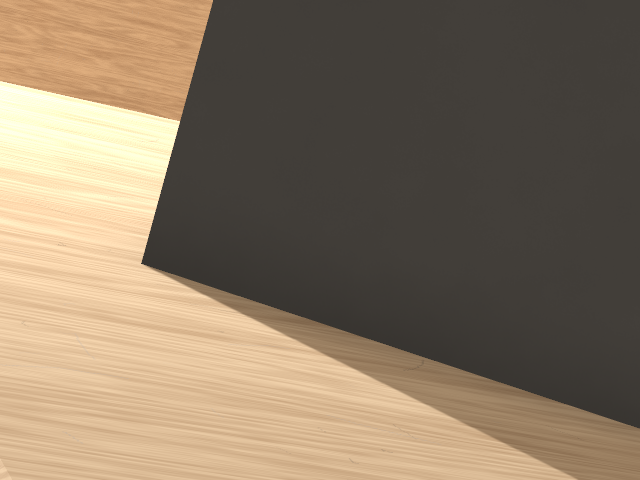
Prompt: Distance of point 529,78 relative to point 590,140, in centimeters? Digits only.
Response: 3.4

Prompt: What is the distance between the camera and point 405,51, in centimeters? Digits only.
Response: 82.4

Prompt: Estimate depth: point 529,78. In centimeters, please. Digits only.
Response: 81.5

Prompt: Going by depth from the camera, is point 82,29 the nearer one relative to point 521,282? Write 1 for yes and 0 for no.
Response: 0

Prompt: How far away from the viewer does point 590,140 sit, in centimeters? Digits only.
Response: 81.3

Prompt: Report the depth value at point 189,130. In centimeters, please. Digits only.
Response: 84.7

